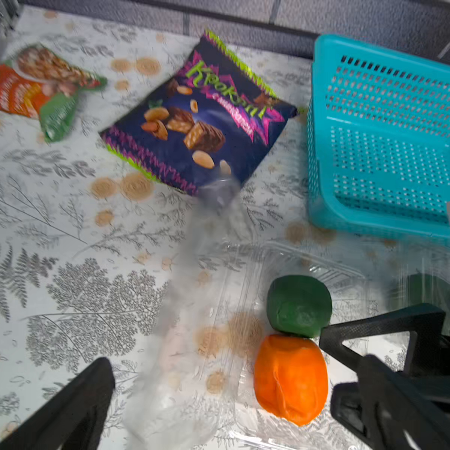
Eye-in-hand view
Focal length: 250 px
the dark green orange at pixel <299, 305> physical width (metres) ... 0.067
